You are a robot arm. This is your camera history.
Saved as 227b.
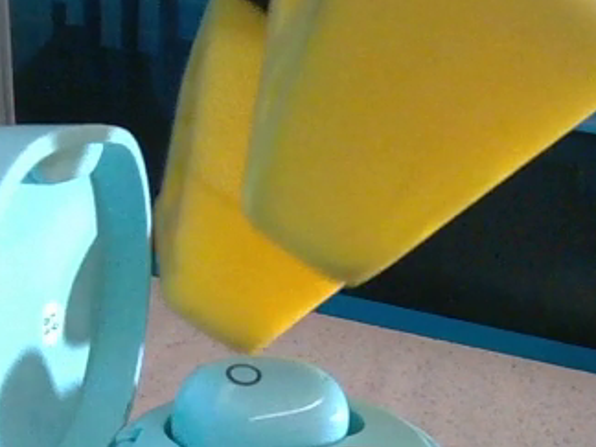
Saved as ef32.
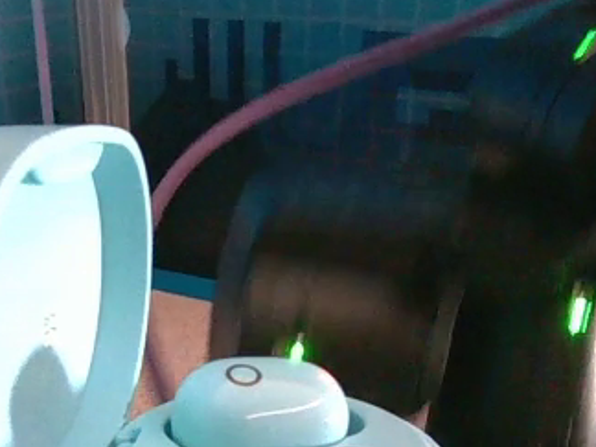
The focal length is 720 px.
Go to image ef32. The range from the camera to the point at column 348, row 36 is 0.724 metres.
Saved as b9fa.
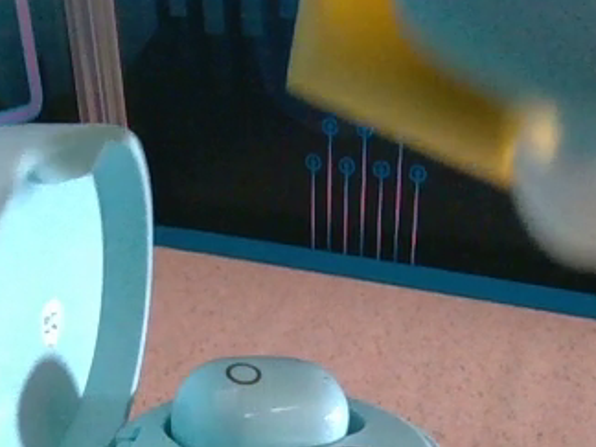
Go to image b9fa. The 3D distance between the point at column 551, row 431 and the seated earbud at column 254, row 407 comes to 0.445 metres.
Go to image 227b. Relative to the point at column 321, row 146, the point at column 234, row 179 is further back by 0.039 metres.
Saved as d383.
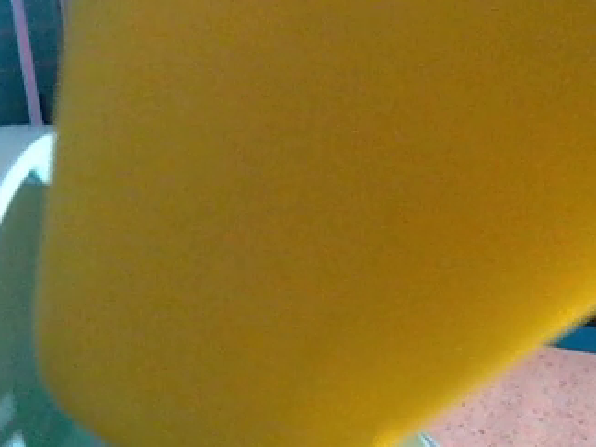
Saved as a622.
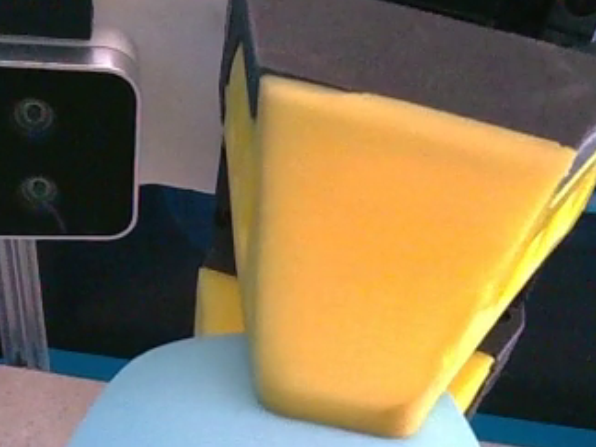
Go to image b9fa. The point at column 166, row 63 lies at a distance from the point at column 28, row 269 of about 0.735 metres.
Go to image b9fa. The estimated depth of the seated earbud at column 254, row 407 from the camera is 0.078 metres.
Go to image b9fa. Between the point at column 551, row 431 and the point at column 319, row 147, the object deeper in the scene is the point at column 319, row 147.
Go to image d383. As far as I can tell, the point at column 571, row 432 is 0.501 metres from the camera.
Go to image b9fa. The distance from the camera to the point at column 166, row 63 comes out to 0.774 metres.
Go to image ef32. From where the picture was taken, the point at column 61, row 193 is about 0.074 metres away.
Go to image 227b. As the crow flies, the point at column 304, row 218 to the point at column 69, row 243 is 0.031 metres.
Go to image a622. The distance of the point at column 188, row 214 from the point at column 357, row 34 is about 0.672 metres.
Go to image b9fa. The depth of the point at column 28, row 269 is 0.070 metres.
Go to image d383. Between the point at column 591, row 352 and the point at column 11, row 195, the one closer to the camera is the point at column 11, row 195.
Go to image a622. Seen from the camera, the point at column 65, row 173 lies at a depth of 0.150 metres.
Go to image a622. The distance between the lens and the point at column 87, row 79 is 0.140 metres.
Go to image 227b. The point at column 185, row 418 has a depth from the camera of 0.079 metres.
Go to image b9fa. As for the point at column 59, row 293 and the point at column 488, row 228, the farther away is the point at column 488, row 228.
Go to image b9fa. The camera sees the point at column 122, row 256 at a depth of 0.092 metres.
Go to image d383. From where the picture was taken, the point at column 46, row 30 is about 0.742 metres away.
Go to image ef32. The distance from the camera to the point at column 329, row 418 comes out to 0.080 metres.
